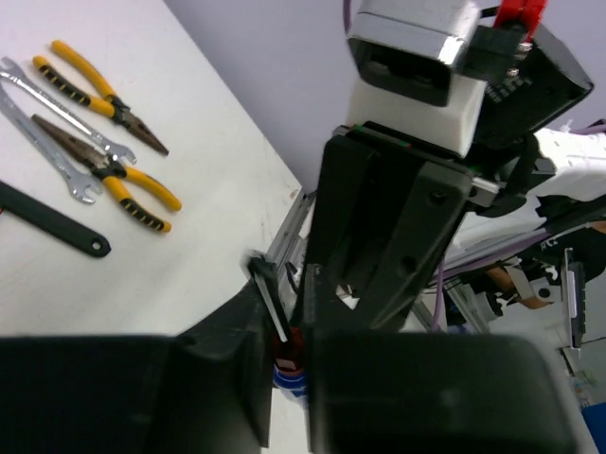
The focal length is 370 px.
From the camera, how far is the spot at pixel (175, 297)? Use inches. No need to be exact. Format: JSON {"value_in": 15}
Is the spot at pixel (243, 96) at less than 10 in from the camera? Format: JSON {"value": false}
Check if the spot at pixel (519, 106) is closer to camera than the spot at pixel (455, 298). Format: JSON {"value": true}
